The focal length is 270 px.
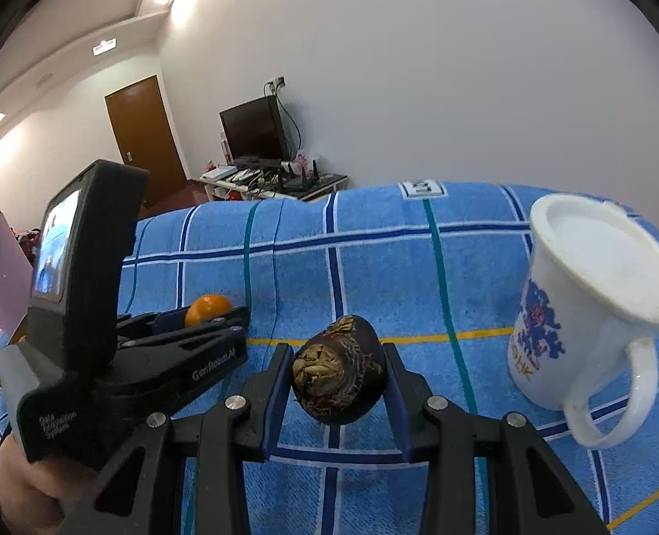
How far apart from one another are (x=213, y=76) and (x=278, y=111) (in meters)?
1.238

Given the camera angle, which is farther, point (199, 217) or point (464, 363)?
point (199, 217)

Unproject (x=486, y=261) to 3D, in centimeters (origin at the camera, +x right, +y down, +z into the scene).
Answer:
(11.6, -0.5, 17.8)

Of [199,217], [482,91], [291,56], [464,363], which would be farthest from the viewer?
[291,56]

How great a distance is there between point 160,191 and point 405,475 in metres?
4.606

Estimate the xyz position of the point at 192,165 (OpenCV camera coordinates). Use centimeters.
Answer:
(-201.1, -152.4, 344.9)

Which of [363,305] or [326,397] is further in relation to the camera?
[363,305]

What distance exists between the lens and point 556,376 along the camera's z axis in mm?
92

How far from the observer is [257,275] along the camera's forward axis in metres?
0.220

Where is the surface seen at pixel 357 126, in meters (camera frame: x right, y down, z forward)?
(0.138, -0.711, 1.239)

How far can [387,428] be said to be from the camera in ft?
0.413

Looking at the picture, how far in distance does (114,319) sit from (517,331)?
19.3cm

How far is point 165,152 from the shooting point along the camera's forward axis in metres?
3.426

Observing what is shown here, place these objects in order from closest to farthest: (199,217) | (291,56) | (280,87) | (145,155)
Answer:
(199,217) → (291,56) → (280,87) → (145,155)

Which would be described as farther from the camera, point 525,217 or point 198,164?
point 198,164

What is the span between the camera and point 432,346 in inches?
6.49

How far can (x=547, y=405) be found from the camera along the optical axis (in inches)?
4.10

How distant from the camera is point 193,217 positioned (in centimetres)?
25.6

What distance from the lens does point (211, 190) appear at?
223.1 centimetres

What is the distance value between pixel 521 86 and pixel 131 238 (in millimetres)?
1085

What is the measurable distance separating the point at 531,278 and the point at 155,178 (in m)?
4.603

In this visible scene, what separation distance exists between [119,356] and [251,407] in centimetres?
6.2

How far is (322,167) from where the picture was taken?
1584mm
